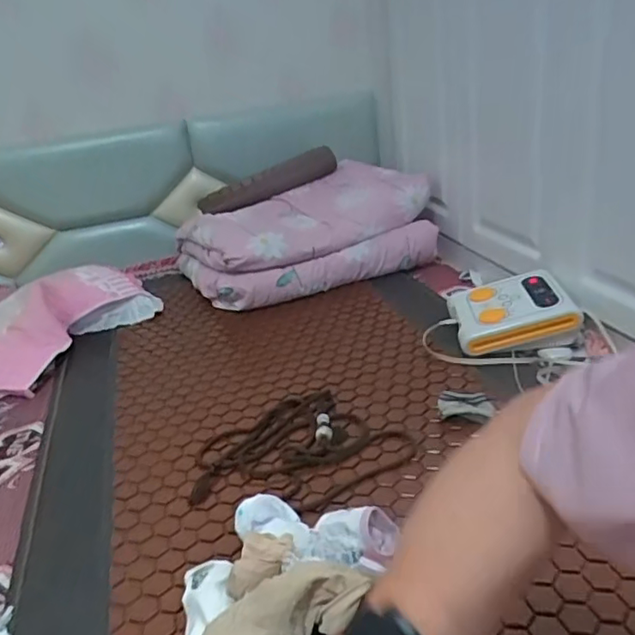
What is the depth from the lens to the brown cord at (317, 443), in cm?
83.7
